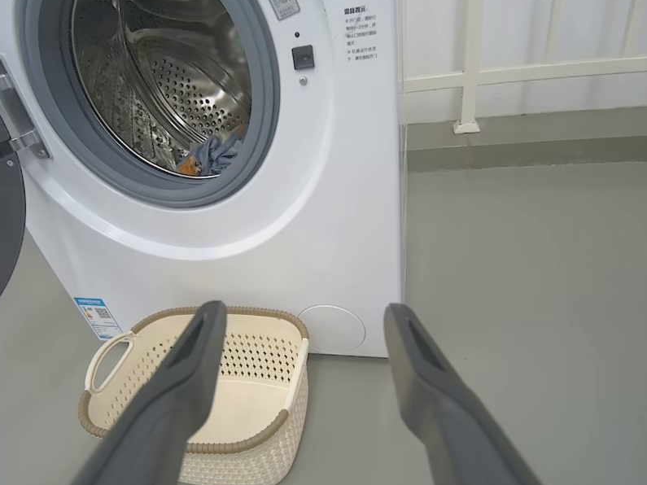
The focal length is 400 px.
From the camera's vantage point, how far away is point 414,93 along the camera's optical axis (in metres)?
1.181

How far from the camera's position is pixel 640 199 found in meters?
0.921

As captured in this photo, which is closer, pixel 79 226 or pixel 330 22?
pixel 330 22

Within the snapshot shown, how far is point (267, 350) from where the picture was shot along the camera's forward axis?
22.64 inches

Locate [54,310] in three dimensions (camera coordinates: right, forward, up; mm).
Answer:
(-604, 850, -154)

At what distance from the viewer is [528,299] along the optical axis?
699mm

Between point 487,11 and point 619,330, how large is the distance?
33.13 inches

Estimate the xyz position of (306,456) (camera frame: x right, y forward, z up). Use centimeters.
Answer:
(-2.1, 49.7, -27.0)

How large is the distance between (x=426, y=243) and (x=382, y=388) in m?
0.389

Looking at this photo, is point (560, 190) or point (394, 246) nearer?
point (394, 246)

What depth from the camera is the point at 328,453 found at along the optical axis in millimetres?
499

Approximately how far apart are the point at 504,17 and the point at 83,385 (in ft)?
4.145

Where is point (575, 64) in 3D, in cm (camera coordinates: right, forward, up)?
(64.4, 105.9, 45.5)

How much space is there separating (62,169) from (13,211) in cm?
8.4

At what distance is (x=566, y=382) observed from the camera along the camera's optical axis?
55.2 centimetres

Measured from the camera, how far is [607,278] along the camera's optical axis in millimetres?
715

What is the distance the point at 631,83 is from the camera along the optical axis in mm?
1135

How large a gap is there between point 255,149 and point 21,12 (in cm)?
29.6

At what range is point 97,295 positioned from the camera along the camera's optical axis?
2.101ft

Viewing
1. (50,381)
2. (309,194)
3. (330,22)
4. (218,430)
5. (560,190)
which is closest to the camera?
(330,22)

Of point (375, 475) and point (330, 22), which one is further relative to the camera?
point (375, 475)

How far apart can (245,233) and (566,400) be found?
46.8 centimetres

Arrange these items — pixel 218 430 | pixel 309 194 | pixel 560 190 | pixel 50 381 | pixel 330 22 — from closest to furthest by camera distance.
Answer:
pixel 330 22 < pixel 309 194 < pixel 218 430 < pixel 50 381 < pixel 560 190
